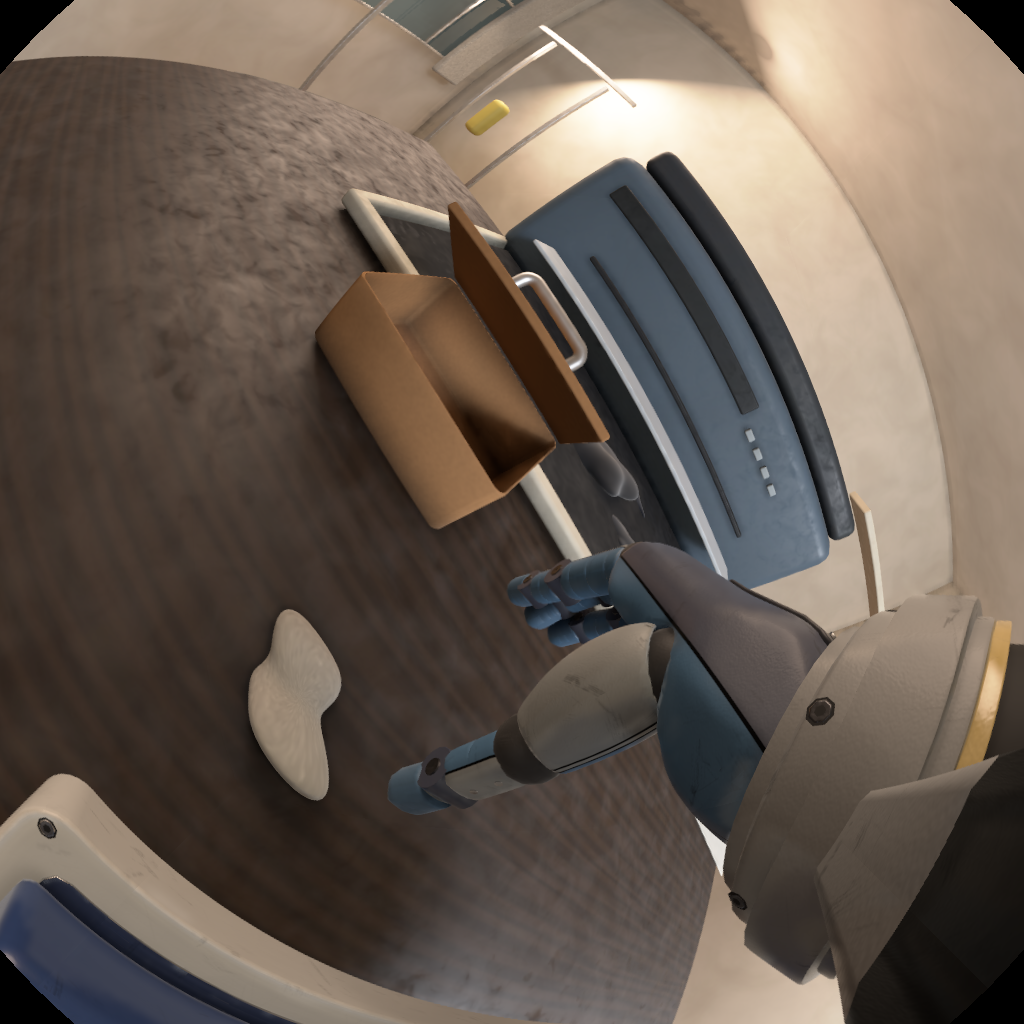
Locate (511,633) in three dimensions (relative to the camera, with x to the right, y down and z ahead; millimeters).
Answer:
(-1, 130, 423)

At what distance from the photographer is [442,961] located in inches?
7.26

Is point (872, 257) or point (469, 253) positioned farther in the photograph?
point (872, 257)

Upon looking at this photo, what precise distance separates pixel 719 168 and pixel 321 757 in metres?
2.945

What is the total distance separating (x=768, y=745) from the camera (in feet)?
0.134

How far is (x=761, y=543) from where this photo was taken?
92.2 centimetres

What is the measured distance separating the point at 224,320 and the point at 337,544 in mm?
228

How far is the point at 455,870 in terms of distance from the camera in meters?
0.246

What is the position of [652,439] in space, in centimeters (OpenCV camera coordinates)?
(34.2, -17.7, 93.9)

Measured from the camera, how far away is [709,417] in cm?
85.7

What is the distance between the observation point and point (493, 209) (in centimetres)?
224.5

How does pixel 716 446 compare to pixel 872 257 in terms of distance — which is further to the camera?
pixel 872 257

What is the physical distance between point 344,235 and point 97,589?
513mm

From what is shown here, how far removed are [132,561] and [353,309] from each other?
0.888 ft

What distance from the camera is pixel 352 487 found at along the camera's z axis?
0.331 metres

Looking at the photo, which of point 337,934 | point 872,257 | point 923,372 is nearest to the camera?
point 337,934

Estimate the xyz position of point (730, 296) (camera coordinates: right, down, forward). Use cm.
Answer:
(49.2, -48.5, 73.3)

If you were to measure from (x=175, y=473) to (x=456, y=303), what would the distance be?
1.166ft

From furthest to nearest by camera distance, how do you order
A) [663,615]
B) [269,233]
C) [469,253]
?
[269,233], [469,253], [663,615]

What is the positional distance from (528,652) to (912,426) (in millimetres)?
2985

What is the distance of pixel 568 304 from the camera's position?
0.875m

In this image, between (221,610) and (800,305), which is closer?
(221,610)

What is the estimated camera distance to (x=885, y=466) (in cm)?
188.8
